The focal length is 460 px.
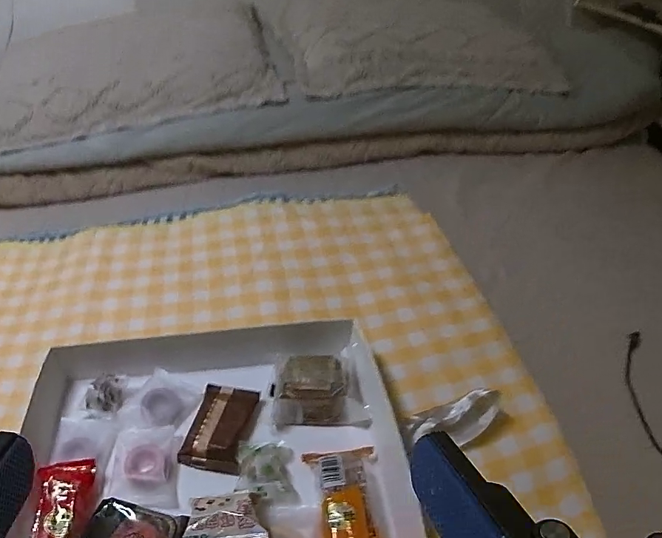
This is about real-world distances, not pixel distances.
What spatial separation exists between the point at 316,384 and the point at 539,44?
1.096m

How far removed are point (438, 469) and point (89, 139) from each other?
0.890 metres

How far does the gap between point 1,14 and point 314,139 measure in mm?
968

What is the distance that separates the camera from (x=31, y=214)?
0.727 meters

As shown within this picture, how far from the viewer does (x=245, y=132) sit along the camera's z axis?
831mm

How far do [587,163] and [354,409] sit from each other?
905 millimetres

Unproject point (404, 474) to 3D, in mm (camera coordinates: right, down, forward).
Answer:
(62, 151, 319)

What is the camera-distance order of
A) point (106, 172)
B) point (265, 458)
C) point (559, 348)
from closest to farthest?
1. point (265, 458)
2. point (559, 348)
3. point (106, 172)

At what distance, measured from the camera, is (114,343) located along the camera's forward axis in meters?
0.406

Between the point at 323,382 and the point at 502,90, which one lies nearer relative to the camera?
the point at 323,382

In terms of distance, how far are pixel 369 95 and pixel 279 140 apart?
20.9 centimetres

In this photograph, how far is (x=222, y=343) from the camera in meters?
0.433

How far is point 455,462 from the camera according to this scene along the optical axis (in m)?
0.090

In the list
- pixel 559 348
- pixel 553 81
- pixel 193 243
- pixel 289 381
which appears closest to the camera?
pixel 289 381

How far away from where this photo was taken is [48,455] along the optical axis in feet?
1.079

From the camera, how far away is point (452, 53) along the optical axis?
0.945m

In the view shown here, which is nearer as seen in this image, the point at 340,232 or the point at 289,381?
the point at 289,381

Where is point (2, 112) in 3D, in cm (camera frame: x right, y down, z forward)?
(-66.9, -35.7, 74.9)

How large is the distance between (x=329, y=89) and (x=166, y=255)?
502mm

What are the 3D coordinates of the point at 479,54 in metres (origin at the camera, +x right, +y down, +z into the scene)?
(0.372, -0.495, 0.955)

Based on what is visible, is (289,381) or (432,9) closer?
(289,381)

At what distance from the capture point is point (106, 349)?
40.6 cm

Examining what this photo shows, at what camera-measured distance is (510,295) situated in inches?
22.32
